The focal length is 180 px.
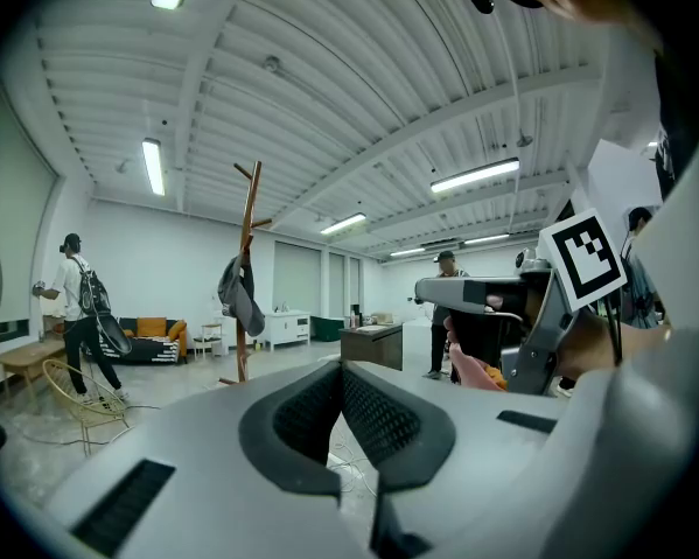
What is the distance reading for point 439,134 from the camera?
2.078 meters

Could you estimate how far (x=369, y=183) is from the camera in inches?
133.26

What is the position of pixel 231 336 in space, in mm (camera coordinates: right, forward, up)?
(-3292, 4247, -1625)

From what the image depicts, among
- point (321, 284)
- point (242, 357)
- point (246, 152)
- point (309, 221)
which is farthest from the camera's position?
point (321, 284)

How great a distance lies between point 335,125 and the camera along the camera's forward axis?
1.992 meters

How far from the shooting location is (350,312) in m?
6.781

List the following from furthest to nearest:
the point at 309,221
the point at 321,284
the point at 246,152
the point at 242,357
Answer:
the point at 321,284
the point at 309,221
the point at 246,152
the point at 242,357

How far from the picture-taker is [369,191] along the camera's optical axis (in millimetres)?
3680

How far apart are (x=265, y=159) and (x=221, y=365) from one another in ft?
13.973

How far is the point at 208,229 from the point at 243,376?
16.073ft

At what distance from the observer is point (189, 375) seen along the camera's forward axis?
233.0 cm

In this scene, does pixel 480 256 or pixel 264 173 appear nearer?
pixel 264 173

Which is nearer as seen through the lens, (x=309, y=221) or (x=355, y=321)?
(x=355, y=321)

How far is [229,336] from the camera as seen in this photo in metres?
4.201

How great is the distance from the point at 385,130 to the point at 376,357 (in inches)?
132.71

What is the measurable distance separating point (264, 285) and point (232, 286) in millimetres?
4942

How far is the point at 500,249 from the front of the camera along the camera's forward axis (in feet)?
18.370

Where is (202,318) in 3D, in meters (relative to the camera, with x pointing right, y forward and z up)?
(-3.808, 3.705, -1.022)

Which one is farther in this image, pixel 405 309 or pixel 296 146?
pixel 405 309

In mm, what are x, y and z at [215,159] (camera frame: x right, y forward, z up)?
(-2306, 2214, 2087)

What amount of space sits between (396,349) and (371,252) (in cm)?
465.1

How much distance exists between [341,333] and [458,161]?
3.734 meters

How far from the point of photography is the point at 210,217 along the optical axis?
3.720 metres
